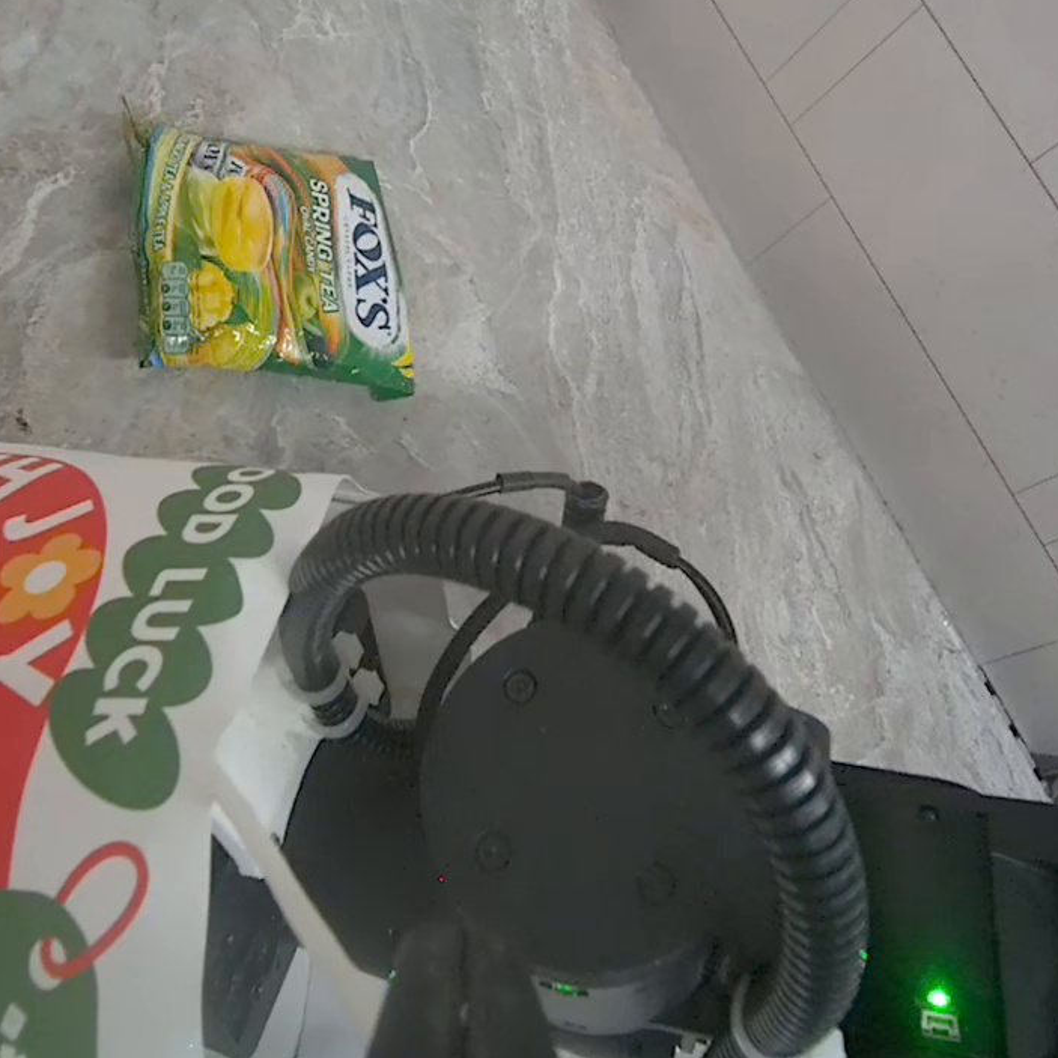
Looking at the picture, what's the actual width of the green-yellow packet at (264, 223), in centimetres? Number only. 14
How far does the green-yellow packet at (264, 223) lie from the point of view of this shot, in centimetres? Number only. 50
